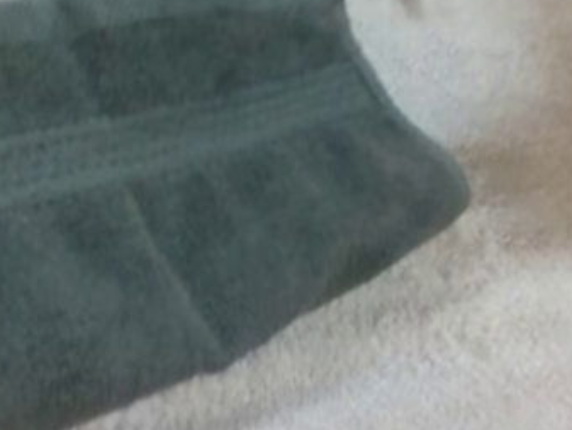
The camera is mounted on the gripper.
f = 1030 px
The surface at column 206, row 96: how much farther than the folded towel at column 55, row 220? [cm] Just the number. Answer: 5.6
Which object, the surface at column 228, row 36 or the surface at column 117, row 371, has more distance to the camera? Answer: surface at column 228, row 36
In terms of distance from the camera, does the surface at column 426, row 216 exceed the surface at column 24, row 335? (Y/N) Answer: Y.
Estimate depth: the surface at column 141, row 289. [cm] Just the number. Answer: 34.5
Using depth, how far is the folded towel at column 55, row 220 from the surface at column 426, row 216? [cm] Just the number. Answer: 17.6
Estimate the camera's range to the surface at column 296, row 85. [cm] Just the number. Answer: 42.2
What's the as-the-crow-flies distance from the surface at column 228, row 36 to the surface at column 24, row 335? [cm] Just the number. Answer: 15.1
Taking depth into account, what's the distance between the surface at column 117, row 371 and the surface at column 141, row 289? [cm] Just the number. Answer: 2.9
